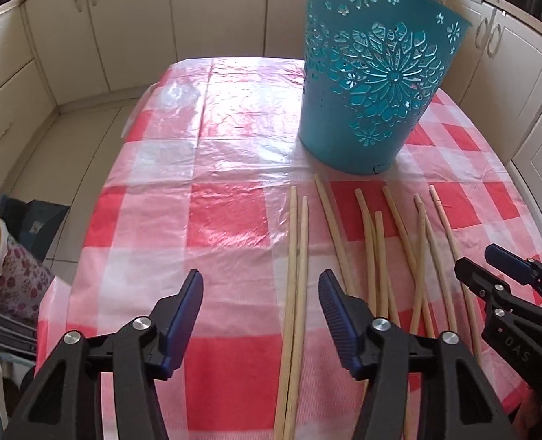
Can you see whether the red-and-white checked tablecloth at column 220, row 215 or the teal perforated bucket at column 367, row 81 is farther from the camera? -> The red-and-white checked tablecloth.
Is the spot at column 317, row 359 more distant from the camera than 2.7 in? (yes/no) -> Yes.
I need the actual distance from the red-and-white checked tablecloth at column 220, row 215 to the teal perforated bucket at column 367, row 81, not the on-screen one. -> Roughly 5.3 in.
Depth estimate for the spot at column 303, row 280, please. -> Roughly 6.0 in.
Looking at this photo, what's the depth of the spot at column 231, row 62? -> Roughly 12.6 in.
